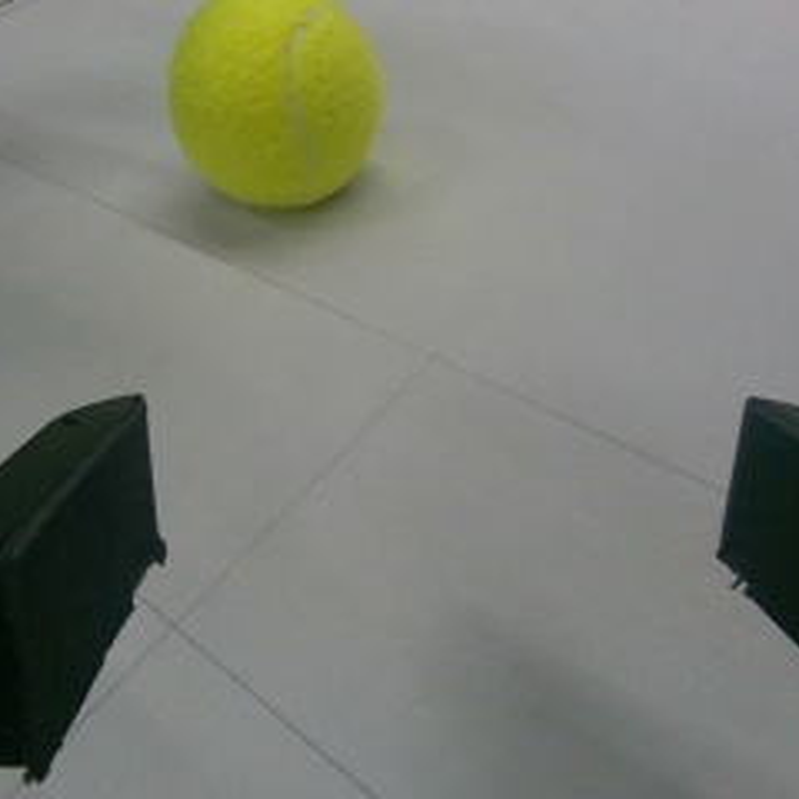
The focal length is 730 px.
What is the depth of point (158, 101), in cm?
31.3
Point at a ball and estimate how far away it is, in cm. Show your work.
Location: (274, 101)
Edges: (171, 104), (381, 104)
Apparent span = 381 - 171 = 210 px
True span ≈ 6.2 cm
Distance from the camera = focal length * true span / apparent span = 730 * 6.2 / 210 = 21.6 cm
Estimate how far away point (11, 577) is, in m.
0.064
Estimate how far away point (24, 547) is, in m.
0.066
